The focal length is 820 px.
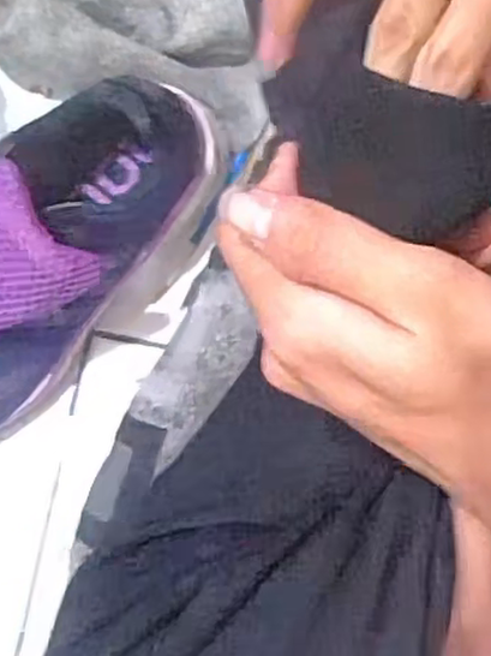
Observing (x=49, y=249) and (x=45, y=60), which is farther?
(x=45, y=60)

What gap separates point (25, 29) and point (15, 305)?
15.3cm

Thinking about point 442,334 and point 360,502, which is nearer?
point 442,334

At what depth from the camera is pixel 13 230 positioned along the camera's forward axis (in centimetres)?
37.6

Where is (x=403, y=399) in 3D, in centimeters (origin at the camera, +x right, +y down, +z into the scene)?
(4.5, 2.0, 23.5)

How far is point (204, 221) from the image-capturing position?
46.6cm

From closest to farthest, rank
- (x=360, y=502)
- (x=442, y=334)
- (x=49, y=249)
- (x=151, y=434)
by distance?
(x=442, y=334), (x=360, y=502), (x=49, y=249), (x=151, y=434)

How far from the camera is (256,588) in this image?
31.3 cm

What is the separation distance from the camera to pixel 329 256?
227 millimetres

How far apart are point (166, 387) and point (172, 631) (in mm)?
147

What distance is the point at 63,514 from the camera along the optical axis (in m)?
0.457

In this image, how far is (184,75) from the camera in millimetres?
473

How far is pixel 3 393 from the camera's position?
44.0 cm

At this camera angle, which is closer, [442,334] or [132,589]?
[442,334]

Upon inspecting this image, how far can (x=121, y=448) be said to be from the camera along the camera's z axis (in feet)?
1.433

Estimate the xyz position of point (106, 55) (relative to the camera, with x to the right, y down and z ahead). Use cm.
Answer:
(-7.8, -15.2, 44.9)

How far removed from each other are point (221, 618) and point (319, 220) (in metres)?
0.162

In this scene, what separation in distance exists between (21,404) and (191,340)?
100mm

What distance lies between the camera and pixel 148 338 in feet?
1.545

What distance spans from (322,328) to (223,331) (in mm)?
203

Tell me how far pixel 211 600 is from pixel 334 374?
12.1cm

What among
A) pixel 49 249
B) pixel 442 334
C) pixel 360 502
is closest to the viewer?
pixel 442 334

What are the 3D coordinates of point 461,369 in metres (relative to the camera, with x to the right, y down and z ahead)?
(0.059, 0.011, 0.224)
